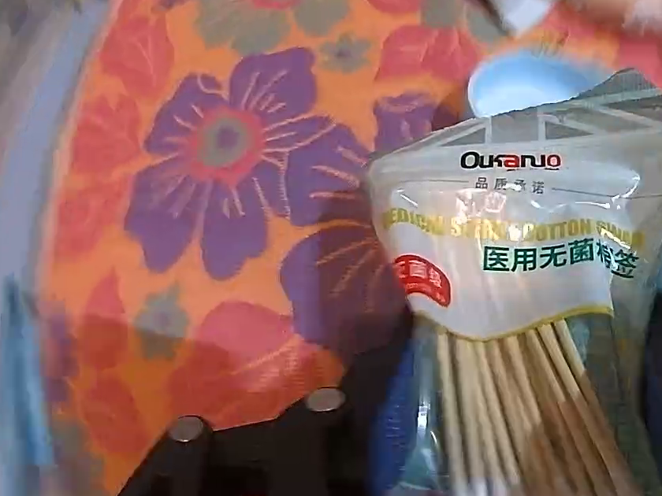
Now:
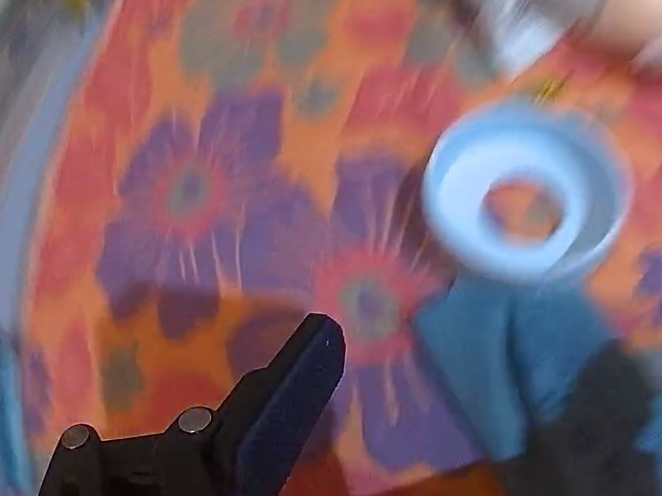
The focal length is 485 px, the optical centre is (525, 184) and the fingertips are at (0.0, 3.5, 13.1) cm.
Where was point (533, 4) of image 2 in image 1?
out of view
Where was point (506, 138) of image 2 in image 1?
[529, 77]
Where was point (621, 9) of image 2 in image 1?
out of view
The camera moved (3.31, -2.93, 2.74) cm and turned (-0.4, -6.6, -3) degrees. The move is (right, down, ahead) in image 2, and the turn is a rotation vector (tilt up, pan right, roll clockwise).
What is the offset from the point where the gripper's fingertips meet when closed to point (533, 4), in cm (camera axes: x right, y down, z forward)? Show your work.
Same point in image 1: out of view, so can't triangulate
Depth ≈ 20.7 cm
Right of the camera ≈ 0.3 cm
Down from the camera ≈ -8.1 cm
Offset = (right, down, depth) − fingertips = (0.3, -8.1, 20.7) − (0.0, 3.5, 13.1) = (0.3, -11.6, 7.6) cm
Between the fingers? no
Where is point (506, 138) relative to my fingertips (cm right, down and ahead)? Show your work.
Same point in image 1: (529, 77)
Lens distortion: small
With the camera's turn undone = (529, 77) rotated by (0.4, 6.6, 3) degrees = (591, 74)
Disparity in x = 591 − 506 = 85 px
Pixels from centre = 591 − 525 = 66 px
Depth = (focal length × move right − pixels from centre × move ahead) / disparity = (485 × 3.31 − 66 × 2.74) / 85 = (1605.35 − 180.84) / 85 = 1424.51 / 85 = 16.8 cm
Right of the camera = (x − centre x) × depth / focal length = (506 − 525) × 16.8 / 485 = -0.7 cm
Down from the camera = (y − centre y) × depth / focal length = (138 − 184) × 16.8 / 485 = -1.6 cm
Offset = (right, down, depth) − fingertips = (-0.7, -1.6, 16.8) − (0.0, 3.5, 13.1) = (-0.7, -5.1, 3.7) cm
Between the fingers? no
